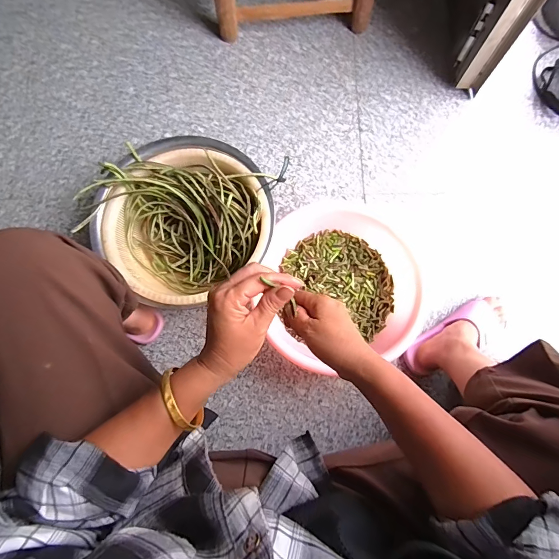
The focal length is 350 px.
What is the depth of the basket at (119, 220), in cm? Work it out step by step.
Opposite edges: (89, 222), (274, 222)
Actual span ~ 37.7 cm
Span in pixels = 274 - 89 = 185 px
Depth = focal length * actual span / span in pixels = 350 * 37.7 / 185 = 71.3 cm
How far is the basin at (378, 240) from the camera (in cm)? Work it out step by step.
Opposite edges: (332, 201), (332, 376)
Actual span ~ 34.9 cm
Span in pixels = 376 - 201 = 175 px
Depth = focal length * actual span / span in pixels = 350 * 34.9 / 175 = 69.8 cm
